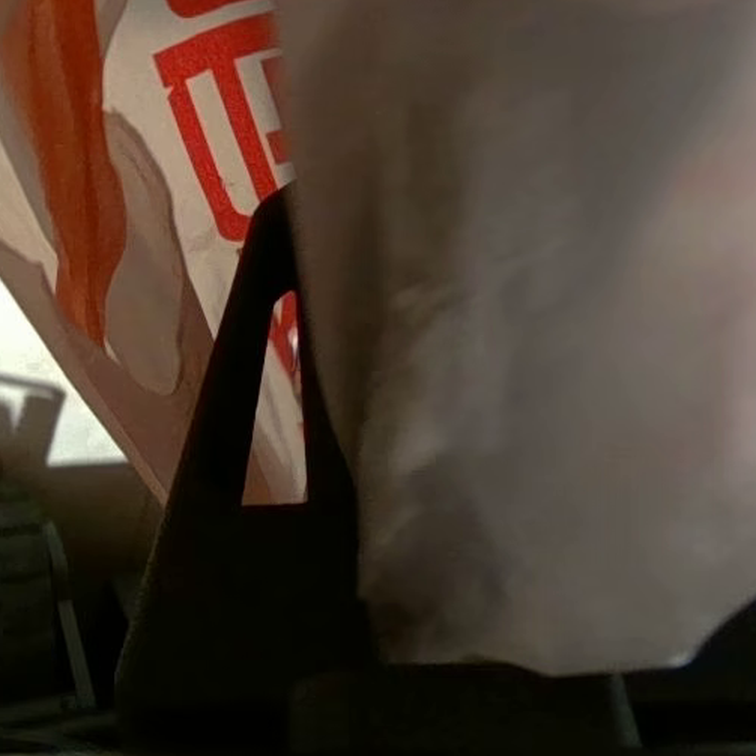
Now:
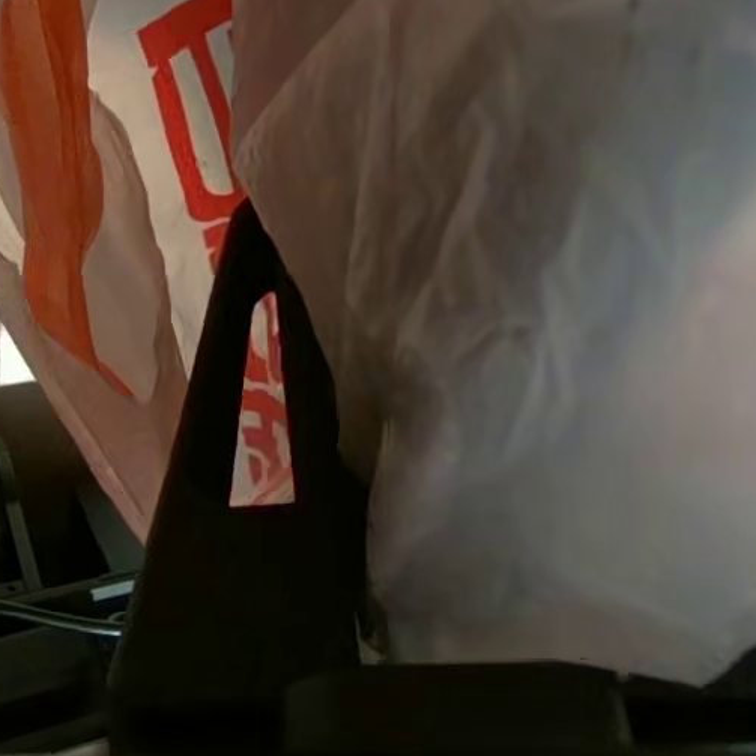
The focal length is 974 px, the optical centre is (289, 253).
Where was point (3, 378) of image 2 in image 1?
[53, 456]
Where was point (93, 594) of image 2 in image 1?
hidden
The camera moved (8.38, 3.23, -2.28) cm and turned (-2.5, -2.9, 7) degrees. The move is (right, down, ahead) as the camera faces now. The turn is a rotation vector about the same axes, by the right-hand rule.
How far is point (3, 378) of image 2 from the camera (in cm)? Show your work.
In image 1: (53, 456)
Lens distortion: small
With the camera's turn undone = (53, 456) rotated by (2.5, 2.9, -7) degrees = (130, 434)
Disparity in x = 130 - 3 = 127 px
Pixels from centre = 130 - 289 = -159 px
Depth = (focal length × move right - pixels from centre × move ahead) / disparity = (974 × 8.38 - (-159) × (-2.28)) / 127 = (8162.12 - 362.52) / 127 = 7799.6 / 127 = 61.4 cm
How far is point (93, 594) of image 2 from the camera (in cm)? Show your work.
In image 1: hidden, so can't triangulate
Estimated depth ≈ 46.8 cm
